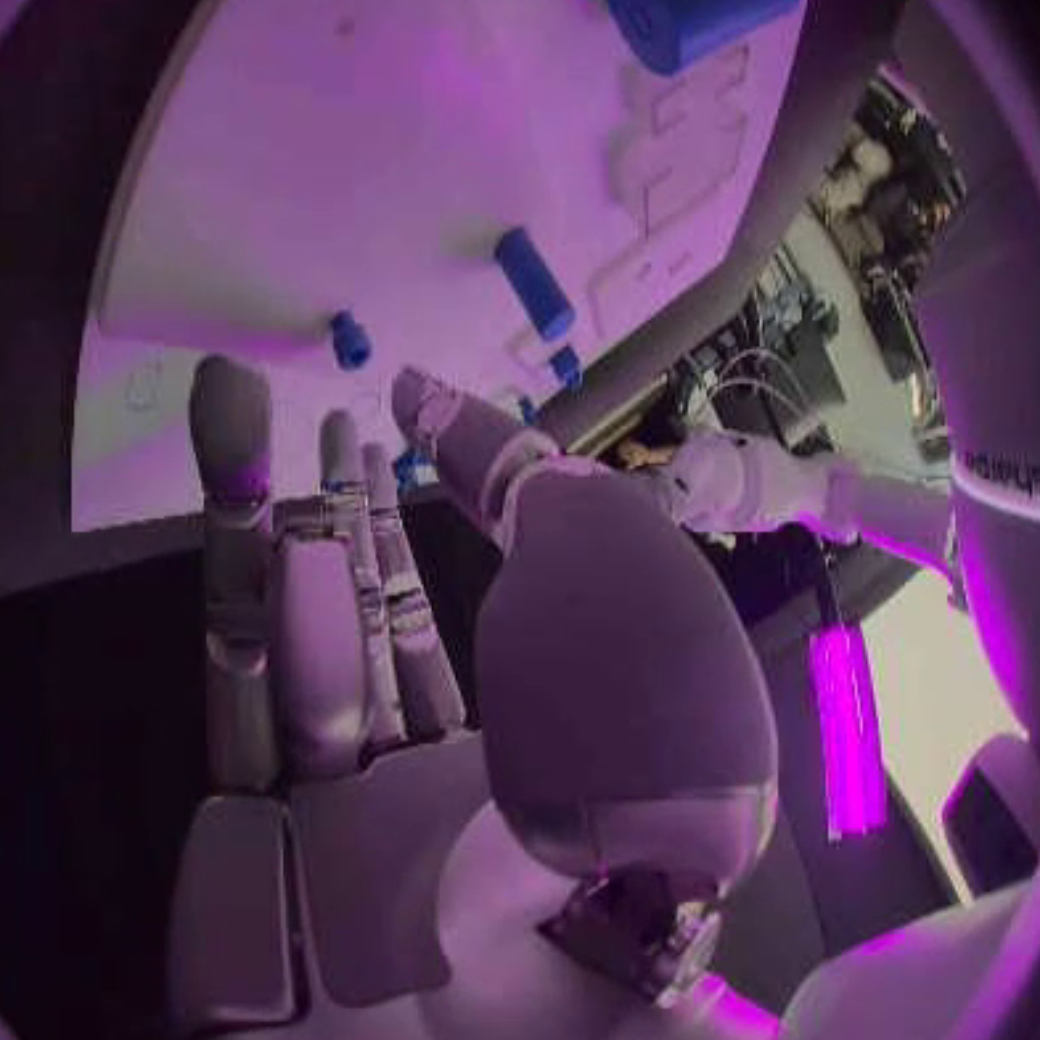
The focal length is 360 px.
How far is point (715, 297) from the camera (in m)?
0.40
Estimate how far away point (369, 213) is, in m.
0.10
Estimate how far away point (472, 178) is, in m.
0.10
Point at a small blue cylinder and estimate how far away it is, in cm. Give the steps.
Position in the image: (522, 265)
Opposite edges: (505, 233), (563, 334)
Apparent span = sqrt((563 - 505)^2 + (334 - 233)^2) = 116 px
Physical span ≈ 4.3 cm
Distance = focal length * physical span / apparent span = 360 * 4.3 / 116 = 13.3 cm
